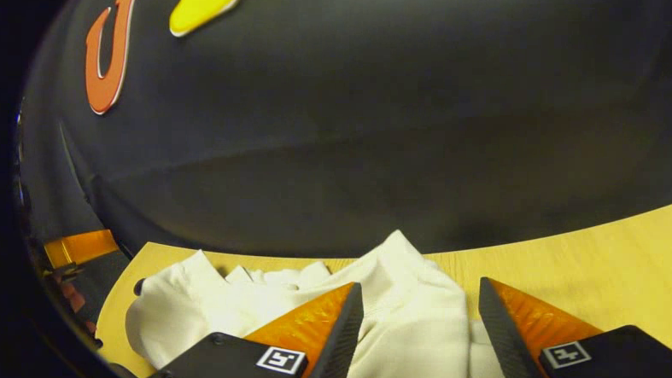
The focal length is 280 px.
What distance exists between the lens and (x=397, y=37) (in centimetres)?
20.7

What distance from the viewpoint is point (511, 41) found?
0.560 feet

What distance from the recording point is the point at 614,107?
0.519ft

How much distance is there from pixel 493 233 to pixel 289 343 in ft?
0.984

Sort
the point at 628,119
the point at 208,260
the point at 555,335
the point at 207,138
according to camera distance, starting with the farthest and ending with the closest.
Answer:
the point at 208,260, the point at 207,138, the point at 628,119, the point at 555,335

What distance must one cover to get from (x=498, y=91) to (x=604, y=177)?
191 mm

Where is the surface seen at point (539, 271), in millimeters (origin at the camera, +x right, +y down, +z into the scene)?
(205, 107, 217)

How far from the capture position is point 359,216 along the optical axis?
0.339 m

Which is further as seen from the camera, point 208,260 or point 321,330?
point 208,260

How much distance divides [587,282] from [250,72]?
447 mm

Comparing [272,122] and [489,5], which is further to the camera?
[272,122]

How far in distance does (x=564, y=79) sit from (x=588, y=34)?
2.54 inches

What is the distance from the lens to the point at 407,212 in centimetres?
31.4

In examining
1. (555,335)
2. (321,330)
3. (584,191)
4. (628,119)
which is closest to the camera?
(555,335)

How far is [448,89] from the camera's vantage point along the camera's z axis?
219 millimetres

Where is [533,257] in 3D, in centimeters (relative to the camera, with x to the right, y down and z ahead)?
(21.0, 9.3, 23.5)

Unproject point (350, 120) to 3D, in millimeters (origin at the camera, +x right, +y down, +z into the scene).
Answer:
(13, -78, 269)

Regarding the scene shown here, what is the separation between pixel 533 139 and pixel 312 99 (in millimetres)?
234

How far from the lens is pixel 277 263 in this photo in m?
0.382

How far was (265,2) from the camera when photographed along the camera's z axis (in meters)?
0.223

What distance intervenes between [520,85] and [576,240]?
0.722 feet

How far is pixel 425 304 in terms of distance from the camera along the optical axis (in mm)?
225

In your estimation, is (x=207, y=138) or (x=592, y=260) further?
(x=207, y=138)
